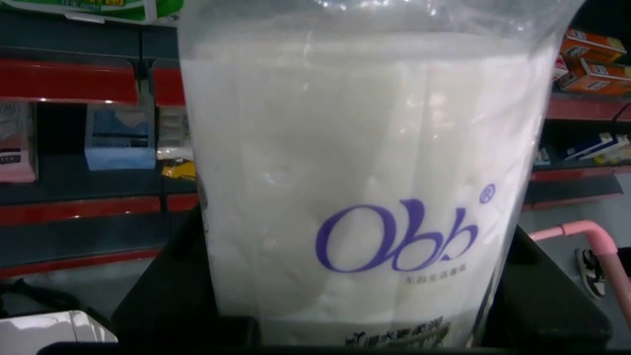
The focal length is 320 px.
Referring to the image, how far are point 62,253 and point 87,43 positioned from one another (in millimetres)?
854

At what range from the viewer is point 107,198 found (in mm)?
638

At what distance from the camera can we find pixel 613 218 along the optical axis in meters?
1.855

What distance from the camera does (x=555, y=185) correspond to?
161.4 centimetres

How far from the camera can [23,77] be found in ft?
0.922

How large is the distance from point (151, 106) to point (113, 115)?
7.2cm

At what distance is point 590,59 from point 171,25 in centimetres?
66.8

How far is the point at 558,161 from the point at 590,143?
103 millimetres

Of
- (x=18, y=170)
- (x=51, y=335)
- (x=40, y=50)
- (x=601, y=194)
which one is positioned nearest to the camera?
(x=40, y=50)

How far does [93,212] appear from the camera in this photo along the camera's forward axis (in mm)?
638

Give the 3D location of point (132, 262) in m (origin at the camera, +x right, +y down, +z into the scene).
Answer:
(-0.568, 0.268, 1.028)

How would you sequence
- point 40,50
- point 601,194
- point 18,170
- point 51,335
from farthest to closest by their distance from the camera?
point 601,194, point 51,335, point 18,170, point 40,50

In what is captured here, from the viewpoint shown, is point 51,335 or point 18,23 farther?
point 51,335

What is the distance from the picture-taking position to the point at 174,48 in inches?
12.67

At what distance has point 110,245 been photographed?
3.107ft

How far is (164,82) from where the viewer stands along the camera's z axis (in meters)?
0.318

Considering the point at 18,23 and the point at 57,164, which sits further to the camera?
the point at 57,164

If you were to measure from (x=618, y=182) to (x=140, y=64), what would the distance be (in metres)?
2.377

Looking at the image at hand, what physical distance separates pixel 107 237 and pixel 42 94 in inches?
30.87

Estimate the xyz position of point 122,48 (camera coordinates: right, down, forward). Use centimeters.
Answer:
(-17.8, -12.3, 30.4)

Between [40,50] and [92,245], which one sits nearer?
[40,50]

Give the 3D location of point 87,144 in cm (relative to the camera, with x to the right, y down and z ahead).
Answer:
(-42.2, -6.4, 60.9)

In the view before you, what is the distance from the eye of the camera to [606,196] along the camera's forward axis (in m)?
1.758
